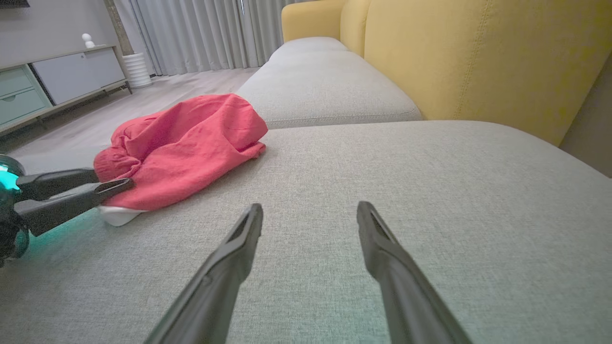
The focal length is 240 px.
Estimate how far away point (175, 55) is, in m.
3.23
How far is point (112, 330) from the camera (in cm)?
15.6
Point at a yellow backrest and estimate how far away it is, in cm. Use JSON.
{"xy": [491, 60], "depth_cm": 44.3}
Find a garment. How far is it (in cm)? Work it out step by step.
Position in the image: (177, 147)
Edges: (100, 181), (262, 119)
Apparent span = √((262 − 100)² + (181 − 119)²) = 173 px
Real span ≈ 19.3 cm
Depth = focal length × real span / apparent span = 240 × 19.3 / 173 = 26.8 cm
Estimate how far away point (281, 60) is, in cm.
113.7
